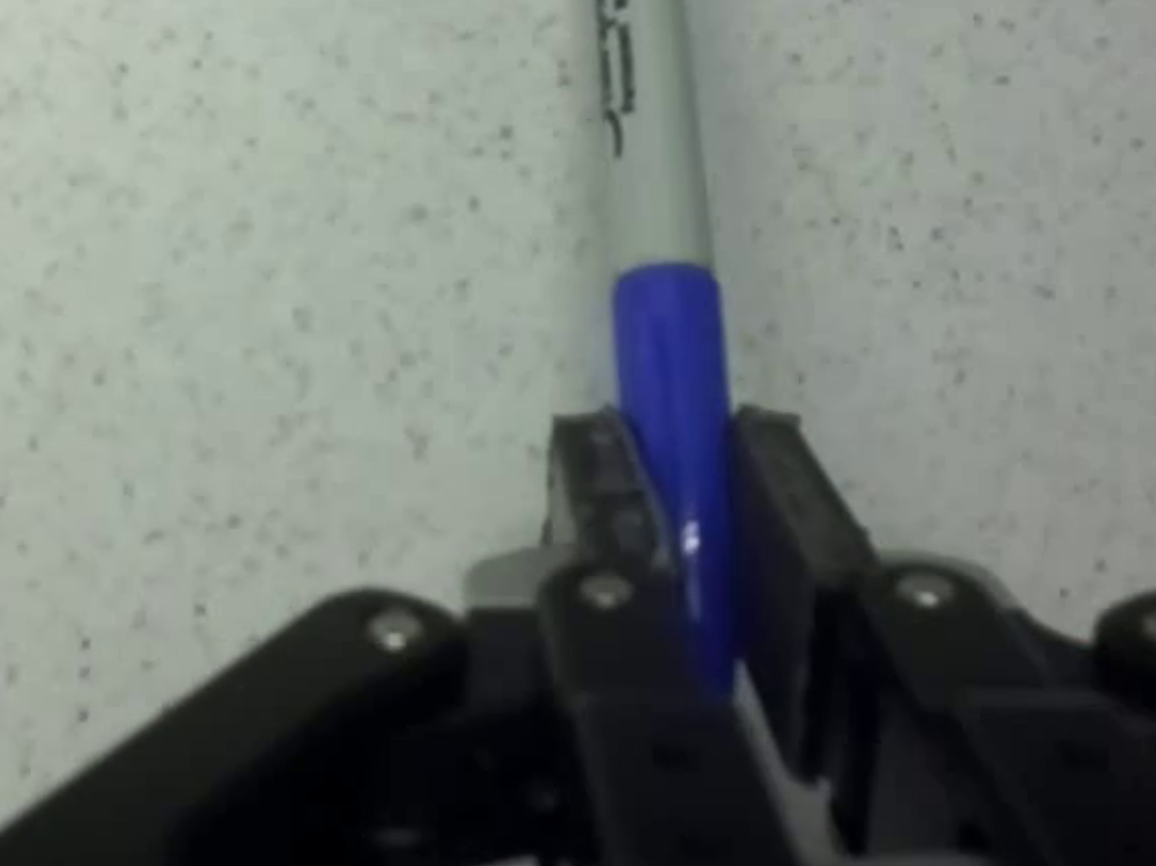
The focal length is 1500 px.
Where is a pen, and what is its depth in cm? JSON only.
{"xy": [666, 313], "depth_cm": 17.8}
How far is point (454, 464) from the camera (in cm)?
20.0
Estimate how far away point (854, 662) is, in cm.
12.4
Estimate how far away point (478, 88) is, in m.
0.206
